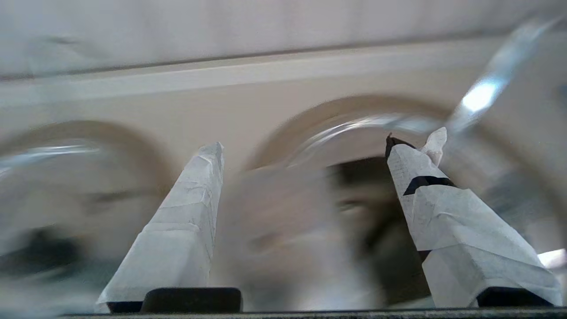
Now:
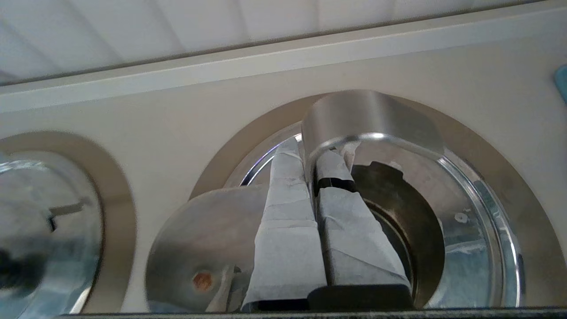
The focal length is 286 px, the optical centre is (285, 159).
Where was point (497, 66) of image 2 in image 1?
[538, 74]
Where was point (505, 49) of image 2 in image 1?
[543, 60]
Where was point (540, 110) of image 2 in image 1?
out of view
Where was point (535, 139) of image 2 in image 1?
out of view
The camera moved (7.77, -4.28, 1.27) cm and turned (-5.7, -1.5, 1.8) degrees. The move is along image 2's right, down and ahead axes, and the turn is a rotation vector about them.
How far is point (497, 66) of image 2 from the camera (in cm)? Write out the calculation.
Same point in image 1: (538, 74)
Lens distortion: small
Corrected for the turn = (538, 74) rotated by (5.7, 1.5, -1.8) degrees = (558, 31)
Disparity in x = 558 - 497 = 61 px
Pixels from centre = 558 - 285 = 273 px
Depth = (focal length * move right - pixels from centre * move ahead) / disparity = (286 * 7.77 - 273 * 1.27) / 61 = (2222.22 - 346.71) / 61 = 1875.51 / 61 = 30.7 cm
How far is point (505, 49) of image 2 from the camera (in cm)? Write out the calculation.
Same point in image 1: (543, 60)
Lens distortion: small
Corrected for the turn = (543, 60) rotated by (5.7, 1.5, -1.8) degrees = (565, 15)
Disparity in x = 565 - 505 = 60 px
Pixels from centre = 565 - 285 = 280 px
Depth = (focal length * move right - pixels from centre * move ahead) / disparity = (286 * 7.77 - 280 * 1.27) / 60 = (2222.22 - 355.6) / 60 = 1866.62 / 60 = 31.1 cm
